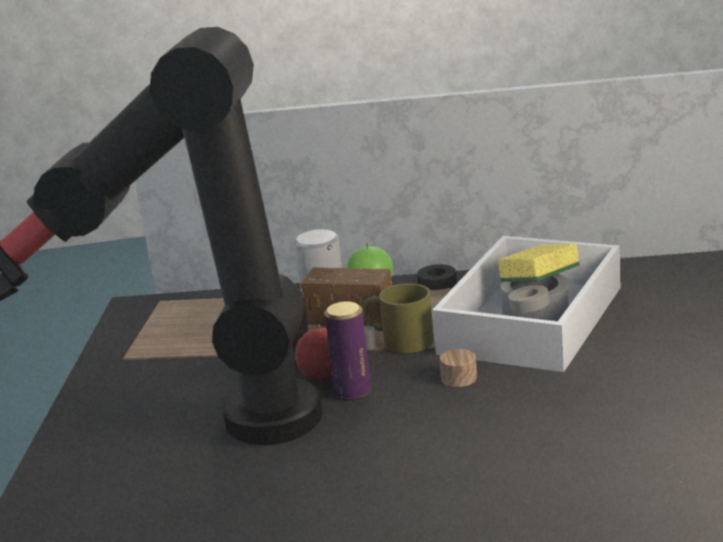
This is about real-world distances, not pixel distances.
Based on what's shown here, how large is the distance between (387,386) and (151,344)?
0.431 meters

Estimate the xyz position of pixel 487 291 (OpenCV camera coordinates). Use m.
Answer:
(0.206, 0.033, 1.942)

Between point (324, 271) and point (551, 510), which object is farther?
point (324, 271)

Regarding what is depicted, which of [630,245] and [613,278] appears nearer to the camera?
[613,278]

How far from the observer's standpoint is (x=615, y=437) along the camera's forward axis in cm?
153.3

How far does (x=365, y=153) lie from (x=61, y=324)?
5.980 feet

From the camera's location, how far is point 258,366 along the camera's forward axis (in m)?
1.565

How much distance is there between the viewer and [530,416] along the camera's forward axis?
5.255 feet

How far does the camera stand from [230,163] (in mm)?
1479

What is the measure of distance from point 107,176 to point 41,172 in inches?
114.89

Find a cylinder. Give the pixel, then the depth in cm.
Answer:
[457,368], 168.4 cm

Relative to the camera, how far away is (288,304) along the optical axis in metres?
1.581

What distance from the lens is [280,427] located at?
5.218ft

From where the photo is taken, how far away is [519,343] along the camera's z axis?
5.650 feet

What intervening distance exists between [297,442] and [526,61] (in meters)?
3.063

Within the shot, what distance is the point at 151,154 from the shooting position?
1.552 m

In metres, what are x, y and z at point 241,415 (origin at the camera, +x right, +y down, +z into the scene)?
(-0.163, 0.197, 1.613)

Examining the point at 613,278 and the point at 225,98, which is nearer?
the point at 225,98
